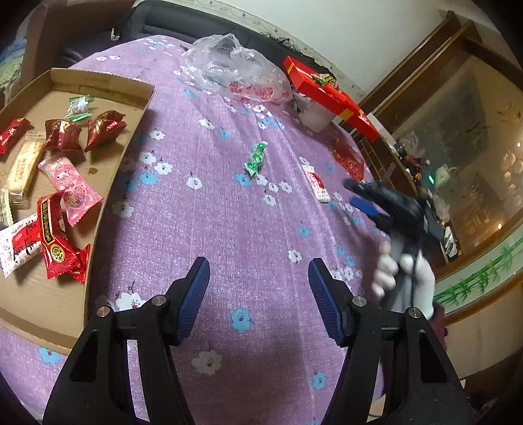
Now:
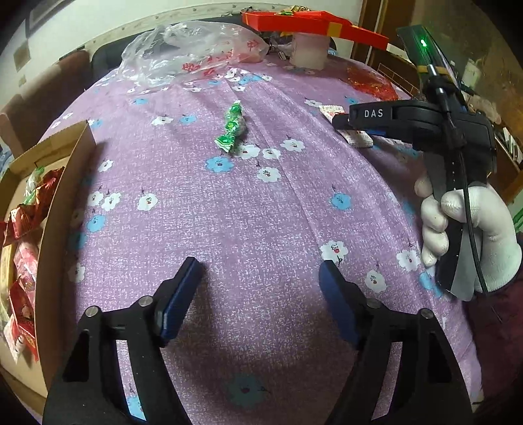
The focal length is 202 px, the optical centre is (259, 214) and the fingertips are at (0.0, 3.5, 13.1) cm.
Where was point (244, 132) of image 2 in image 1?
[261, 166]
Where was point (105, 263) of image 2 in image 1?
[155, 212]
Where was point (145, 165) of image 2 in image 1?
[193, 155]
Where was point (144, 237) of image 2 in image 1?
[191, 206]
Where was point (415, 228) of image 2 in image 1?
[340, 261]
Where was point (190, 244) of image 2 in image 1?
[222, 222]
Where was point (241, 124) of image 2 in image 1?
[262, 160]
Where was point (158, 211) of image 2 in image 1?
[202, 193]
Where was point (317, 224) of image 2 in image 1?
[289, 238]
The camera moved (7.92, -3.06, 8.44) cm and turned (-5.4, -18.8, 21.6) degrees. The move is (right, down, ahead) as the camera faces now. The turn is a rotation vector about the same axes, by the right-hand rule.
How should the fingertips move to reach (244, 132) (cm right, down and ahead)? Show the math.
Match in image 1: (261, 166)
Lens distortion: small
With the camera's turn undone = (261, 166) rotated by (5.4, 18.8, -21.6) degrees = (306, 133)
Parallax in x = 306 − 244 = 62 px
Pixels from centre = 306 − 259 = 47 px
Depth = (focal length × move right − pixels from centre × move ahead) ÷ parallax = (202 × 7.92 − 47 × 8.44) ÷ 62 = (1599.84 − 396.68) ÷ 62 = 1203.16 ÷ 62 = 19.4 cm
Right of the camera ≈ -1.5 cm
Down from the camera ≈ -8.3 cm
Offset = (right, down, depth) − fingertips = (-1.5, -8.3, 19.4) − (0.0, 3.5, 13.1) = (-1.5, -11.8, 6.3) cm
Is that point where the fingertips would close? no
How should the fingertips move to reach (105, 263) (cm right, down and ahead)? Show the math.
Match in image 1: (155, 212)
Lens distortion: too large to triangulate
Depth ≈ 11.5 cm
Right of the camera ≈ -11.5 cm
Down from the camera ≈ 3.7 cm
Offset = (right, down, depth) − fingertips = (-11.5, 3.7, 11.5) − (0.0, 3.5, 13.1) = (-11.5, 0.2, -1.6) cm
Is that point where the fingertips would close? no
